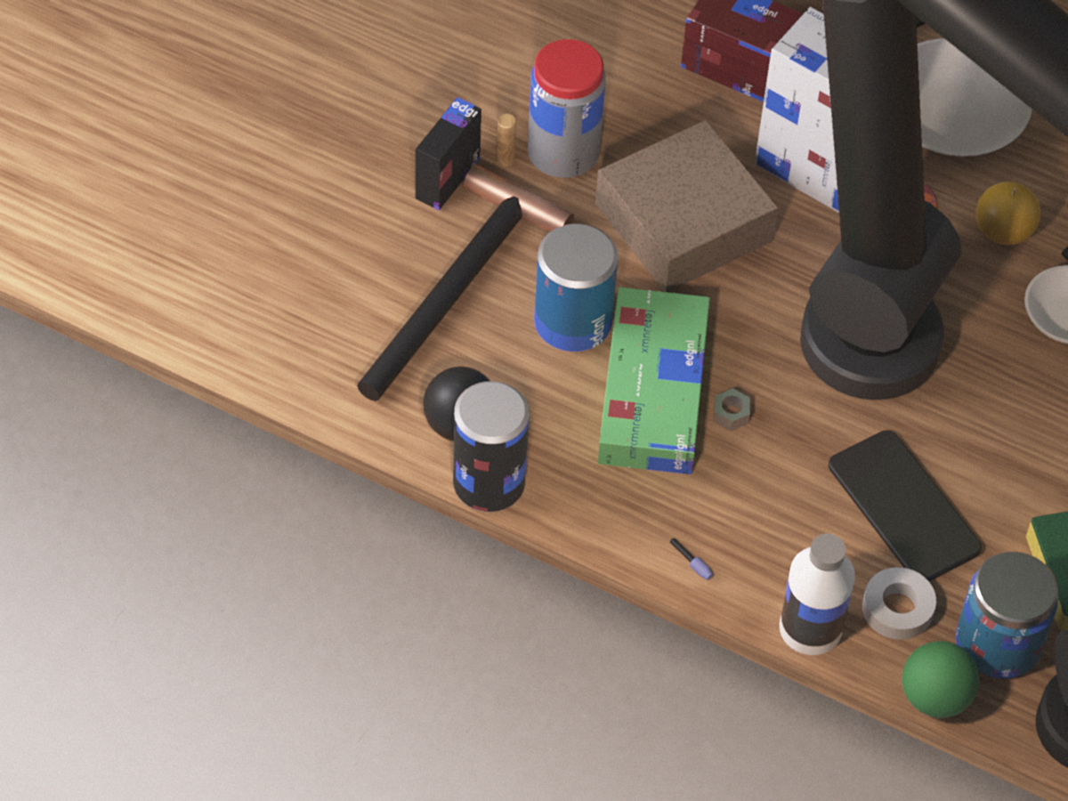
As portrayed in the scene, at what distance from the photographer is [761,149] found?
9.672 feet

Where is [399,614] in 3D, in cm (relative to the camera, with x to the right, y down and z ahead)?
(-15.2, 24.2, 340.2)

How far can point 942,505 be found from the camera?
2747 millimetres

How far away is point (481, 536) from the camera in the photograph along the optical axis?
3464 millimetres

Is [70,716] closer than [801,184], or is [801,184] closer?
[801,184]

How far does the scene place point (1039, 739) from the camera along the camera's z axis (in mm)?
2619

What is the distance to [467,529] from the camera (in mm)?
3468

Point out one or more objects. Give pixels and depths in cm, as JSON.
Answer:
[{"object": "box", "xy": [654, 381], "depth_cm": 277.8}, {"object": "bottle", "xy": [817, 596], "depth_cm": 258.5}]

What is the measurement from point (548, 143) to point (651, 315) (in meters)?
0.215

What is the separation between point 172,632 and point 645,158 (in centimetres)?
85.6

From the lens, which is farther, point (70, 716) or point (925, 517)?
point (70, 716)

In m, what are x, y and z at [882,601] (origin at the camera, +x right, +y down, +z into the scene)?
(0.310, 0.178, 2.676)

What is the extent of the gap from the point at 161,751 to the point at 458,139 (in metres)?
0.828

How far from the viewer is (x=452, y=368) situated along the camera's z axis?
108.37 inches

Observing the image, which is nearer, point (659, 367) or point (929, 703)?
point (929, 703)

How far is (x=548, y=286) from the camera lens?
276.7 centimetres

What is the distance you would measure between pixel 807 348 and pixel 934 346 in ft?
0.386

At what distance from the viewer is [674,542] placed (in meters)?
2.715
